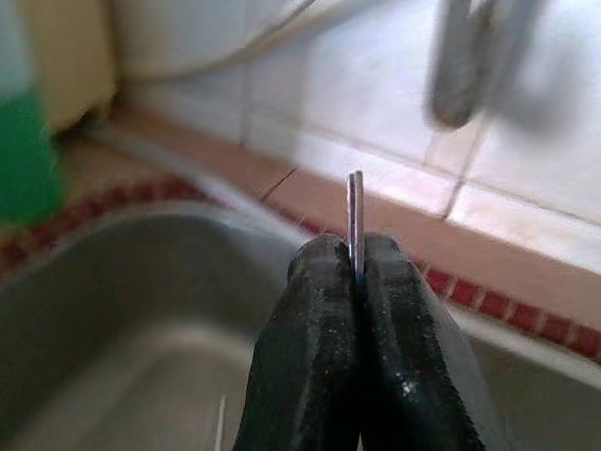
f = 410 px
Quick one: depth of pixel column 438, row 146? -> 30.1 centimetres
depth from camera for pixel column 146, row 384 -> 35.1 centimetres
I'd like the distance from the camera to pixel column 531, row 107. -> 26.2 centimetres
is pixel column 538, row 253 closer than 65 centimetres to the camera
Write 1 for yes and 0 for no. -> 1
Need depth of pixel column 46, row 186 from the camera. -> 26.9 centimetres
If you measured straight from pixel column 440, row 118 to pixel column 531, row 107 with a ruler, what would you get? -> 8.7 centimetres
